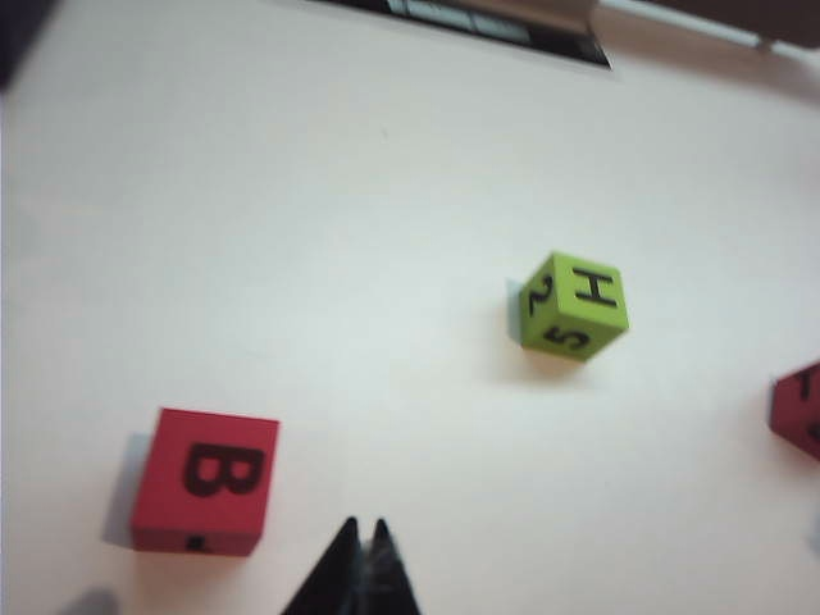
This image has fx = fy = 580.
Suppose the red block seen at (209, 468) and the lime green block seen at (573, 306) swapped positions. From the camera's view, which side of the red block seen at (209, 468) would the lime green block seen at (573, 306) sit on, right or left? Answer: left
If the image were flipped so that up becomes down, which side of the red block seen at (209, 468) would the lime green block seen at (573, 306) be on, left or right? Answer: right
